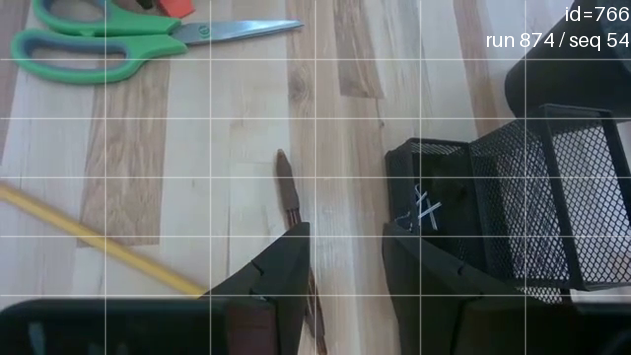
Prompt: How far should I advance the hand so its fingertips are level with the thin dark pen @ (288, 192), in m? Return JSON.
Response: {"estimate_m": 0.117}

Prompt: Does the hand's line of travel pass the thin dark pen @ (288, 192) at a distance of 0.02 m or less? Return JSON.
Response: {"estimate": false}

